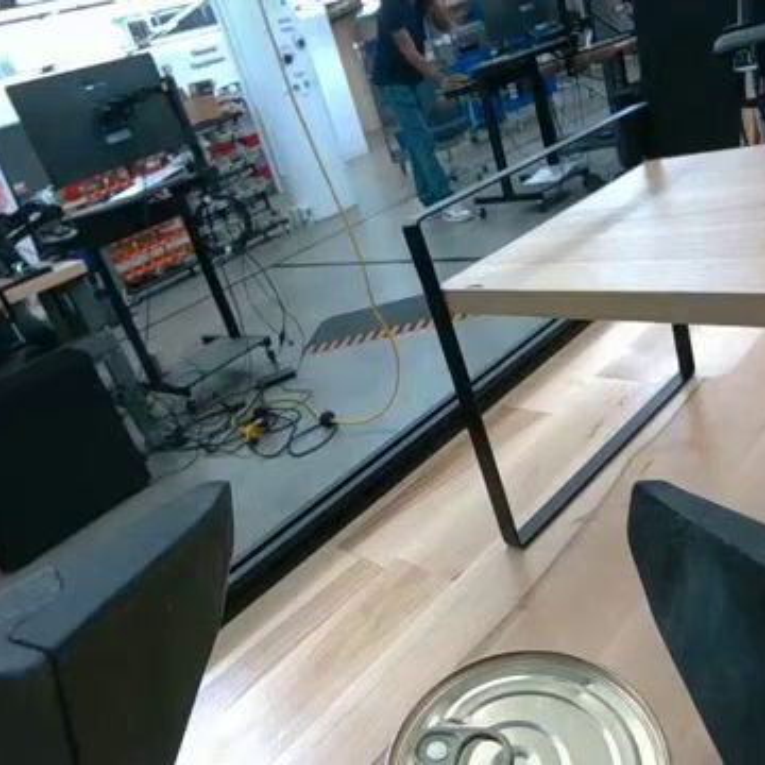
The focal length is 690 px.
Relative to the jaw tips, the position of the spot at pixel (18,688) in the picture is lower.
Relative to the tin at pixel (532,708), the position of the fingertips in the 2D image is higher.
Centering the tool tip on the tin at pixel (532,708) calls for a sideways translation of 4.2 centimeters to the right.
